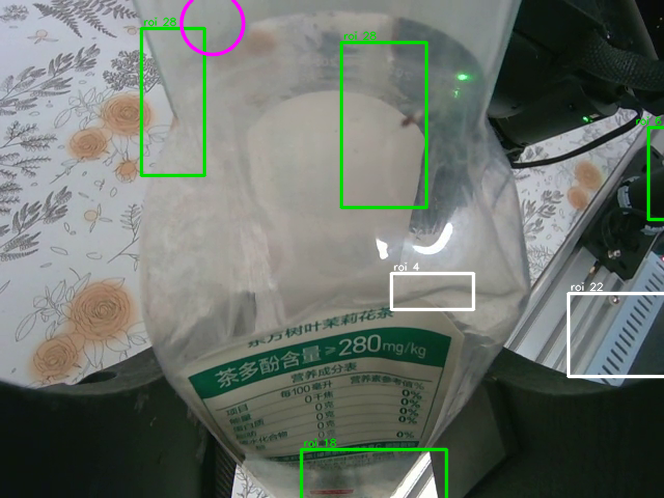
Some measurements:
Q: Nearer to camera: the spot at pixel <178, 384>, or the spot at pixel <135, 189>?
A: spot at pixel <178, 384>
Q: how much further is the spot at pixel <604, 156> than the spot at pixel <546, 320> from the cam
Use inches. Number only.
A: 3.8
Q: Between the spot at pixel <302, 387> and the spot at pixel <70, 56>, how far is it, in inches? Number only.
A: 16.7
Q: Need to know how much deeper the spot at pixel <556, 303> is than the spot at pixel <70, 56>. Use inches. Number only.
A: 2.4
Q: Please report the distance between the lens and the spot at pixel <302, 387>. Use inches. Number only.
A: 2.0
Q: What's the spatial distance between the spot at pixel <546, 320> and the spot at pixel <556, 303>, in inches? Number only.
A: 0.9
